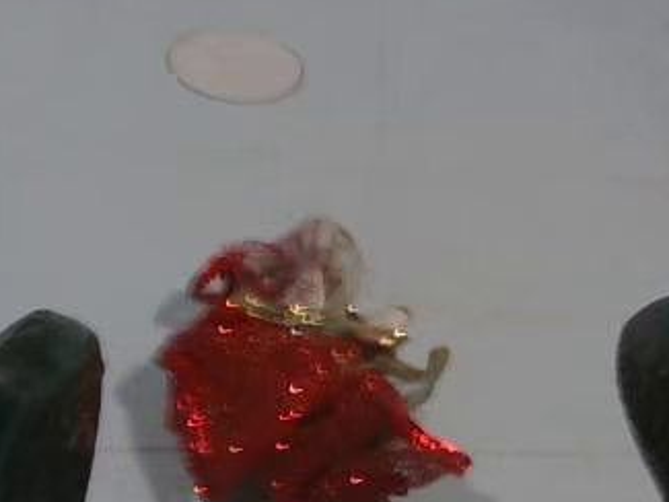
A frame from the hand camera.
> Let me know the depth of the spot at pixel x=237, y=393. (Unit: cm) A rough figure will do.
About 16 cm.
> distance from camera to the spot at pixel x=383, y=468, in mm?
About 153 mm.
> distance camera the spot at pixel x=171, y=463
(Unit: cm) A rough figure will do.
About 18 cm.
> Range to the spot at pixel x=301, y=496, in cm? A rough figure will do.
About 15 cm.
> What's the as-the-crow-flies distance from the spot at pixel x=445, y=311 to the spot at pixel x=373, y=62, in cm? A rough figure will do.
About 13 cm.
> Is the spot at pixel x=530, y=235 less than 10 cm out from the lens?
No.
